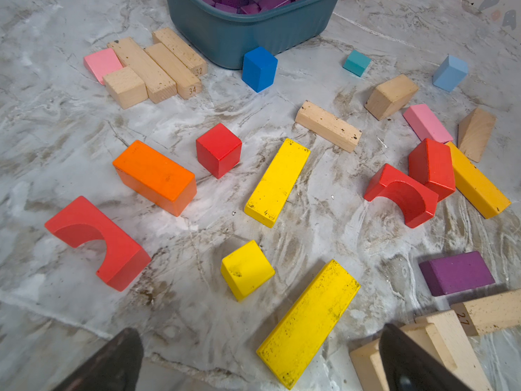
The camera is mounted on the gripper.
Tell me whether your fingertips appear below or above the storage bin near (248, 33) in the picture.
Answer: below
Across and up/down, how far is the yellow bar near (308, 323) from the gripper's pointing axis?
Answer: right by 0.034 meters / down by 0.059 meters
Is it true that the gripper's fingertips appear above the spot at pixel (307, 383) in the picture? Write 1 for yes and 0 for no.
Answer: 1
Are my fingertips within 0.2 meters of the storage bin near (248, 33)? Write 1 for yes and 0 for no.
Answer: 0
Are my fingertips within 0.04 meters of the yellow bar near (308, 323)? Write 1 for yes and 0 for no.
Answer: 0
